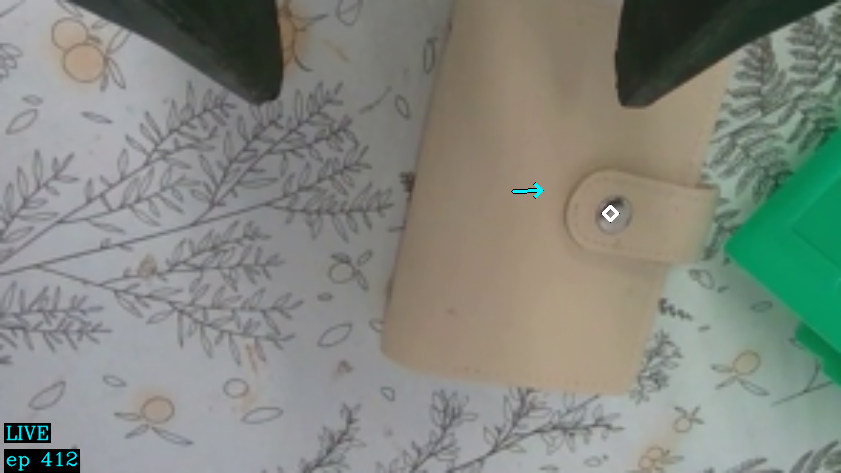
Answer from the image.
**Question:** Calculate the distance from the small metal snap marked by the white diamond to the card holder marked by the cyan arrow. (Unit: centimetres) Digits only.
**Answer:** 1.9

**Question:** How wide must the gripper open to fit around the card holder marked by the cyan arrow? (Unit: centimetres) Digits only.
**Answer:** 8.0

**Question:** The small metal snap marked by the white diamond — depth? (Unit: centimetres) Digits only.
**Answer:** 20.3

